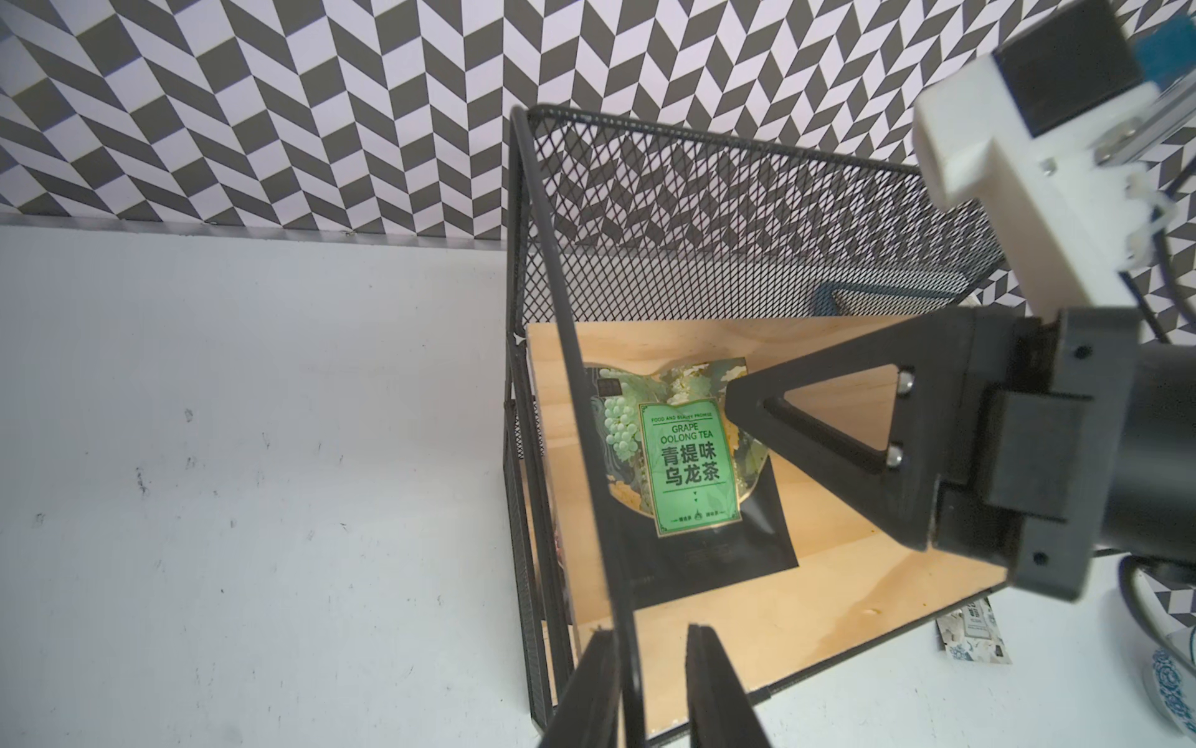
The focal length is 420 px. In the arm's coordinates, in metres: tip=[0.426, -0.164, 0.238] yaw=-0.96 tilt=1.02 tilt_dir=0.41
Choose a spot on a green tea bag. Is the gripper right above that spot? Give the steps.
Green tea bag: at (691, 473)
Where the gripper would land: (561, 633)
Gap right in the picture ≈ 0.047 m
Gap up in the picture ≈ 0.055 m
Picture right, in the arm's axes = (cos(yaw), sin(yaw)) = (cos(-0.96), sin(-0.96)) = (0.574, -0.819)
Picture up, in the arm's axes = (-sin(yaw), cos(yaw)) = (0.819, 0.574)
Move = gap right × picture right + gap up × picture up = 0.047 × (0.574, -0.819) + 0.055 × (0.819, 0.574) = (0.072, -0.007) m
Target = tip + move = (0.426, -0.164) + (0.072, -0.007) = (0.498, -0.171) m
Distance to move = √(0.072² + (-0.007)²) = 0.072 m
Lined up (within 0.02 m)? 0.072 ≥ 0.02, so no
